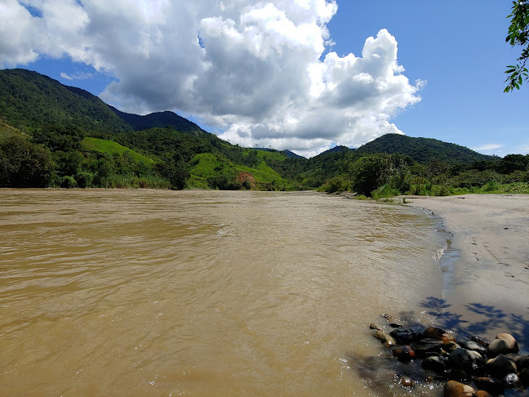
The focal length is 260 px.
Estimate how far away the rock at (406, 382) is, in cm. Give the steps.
Edges: (399, 382), (414, 382)
Real size: about 15.4 cm
Size in the image = 414 - 399 = 15 px
Depth = focal length * real size / size in the image = 260 * 15.4 / 15 = 266.9 cm
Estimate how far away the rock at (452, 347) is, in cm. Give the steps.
Edges: (443, 349), (456, 343)
Real size: about 18.4 cm
Size in the image = sqrt((456 - 443)^2 + (349 - 343)^2) = 14 px
Depth = focal length * real size / size in the image = 260 * 18.4 / 14 = 341.7 cm
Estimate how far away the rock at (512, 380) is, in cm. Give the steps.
Edges: (504, 380), (520, 380)
Real size: about 16.3 cm
Size in the image = 520 - 504 = 16 px
Depth = focal length * real size / size in the image = 260 * 16.3 / 16 = 264.9 cm
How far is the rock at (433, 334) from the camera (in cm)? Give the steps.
Edges: (423, 331), (443, 334)
Real size: about 28.2 cm
Size in the image = sqrt((443 - 423)^2 + (334 - 331)^2) = 20 px
Depth = focal length * real size / size in the image = 260 * 28.2 / 20 = 366.6 cm
